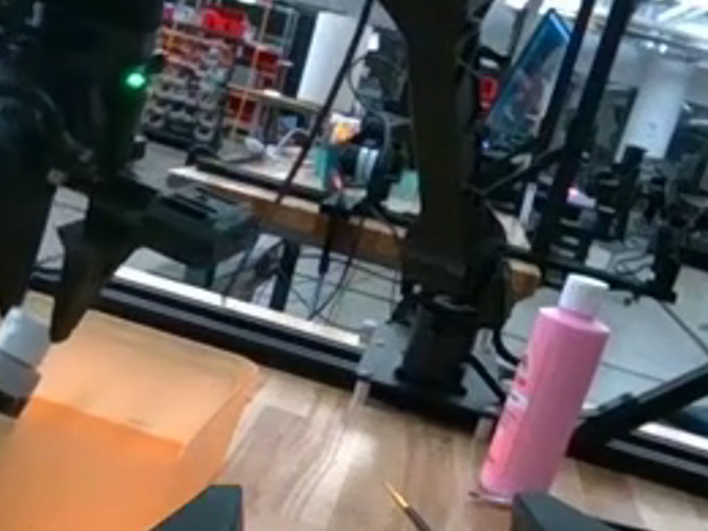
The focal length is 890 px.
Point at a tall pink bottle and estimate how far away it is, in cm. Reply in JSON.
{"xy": [570, 339], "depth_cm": 57.8}
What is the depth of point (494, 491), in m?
0.636
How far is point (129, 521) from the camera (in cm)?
42.3
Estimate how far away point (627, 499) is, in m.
0.733
